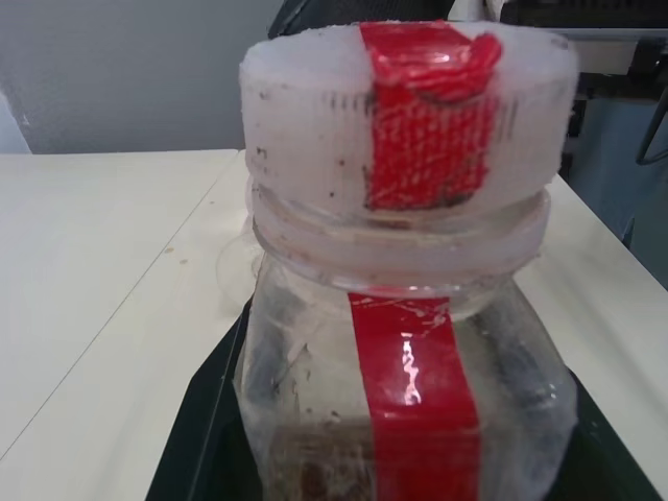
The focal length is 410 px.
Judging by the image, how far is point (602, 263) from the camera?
1.023 ft

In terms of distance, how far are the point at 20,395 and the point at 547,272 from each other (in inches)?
14.31

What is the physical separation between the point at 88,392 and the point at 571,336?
299mm

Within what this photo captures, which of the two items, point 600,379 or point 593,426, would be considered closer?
point 593,426

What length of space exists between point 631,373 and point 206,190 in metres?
0.432

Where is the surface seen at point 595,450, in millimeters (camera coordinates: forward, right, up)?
(62, 40, -31)

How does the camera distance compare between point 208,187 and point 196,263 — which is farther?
point 208,187

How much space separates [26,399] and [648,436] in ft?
1.125

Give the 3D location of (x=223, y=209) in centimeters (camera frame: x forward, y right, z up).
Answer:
(43.4, -11.8, 4.5)

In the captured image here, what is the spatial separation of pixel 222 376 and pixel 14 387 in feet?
0.868

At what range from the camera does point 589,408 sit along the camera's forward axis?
0.225ft

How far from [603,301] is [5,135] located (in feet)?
2.888

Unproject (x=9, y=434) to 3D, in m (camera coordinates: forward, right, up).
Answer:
(0.223, -0.180, -0.102)

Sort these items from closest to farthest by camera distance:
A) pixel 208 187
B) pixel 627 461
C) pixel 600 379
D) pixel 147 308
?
pixel 627 461 → pixel 600 379 → pixel 147 308 → pixel 208 187

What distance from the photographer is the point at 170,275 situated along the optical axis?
340mm

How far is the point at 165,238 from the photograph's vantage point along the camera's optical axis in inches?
15.42

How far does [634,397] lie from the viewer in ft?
0.714

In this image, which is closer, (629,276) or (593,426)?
(593,426)

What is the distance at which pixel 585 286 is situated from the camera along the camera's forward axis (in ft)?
0.959

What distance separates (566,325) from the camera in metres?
0.263

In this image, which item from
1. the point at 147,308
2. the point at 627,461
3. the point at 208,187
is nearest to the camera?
the point at 627,461

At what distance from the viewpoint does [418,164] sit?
6.1 cm

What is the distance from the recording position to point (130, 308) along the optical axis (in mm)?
307
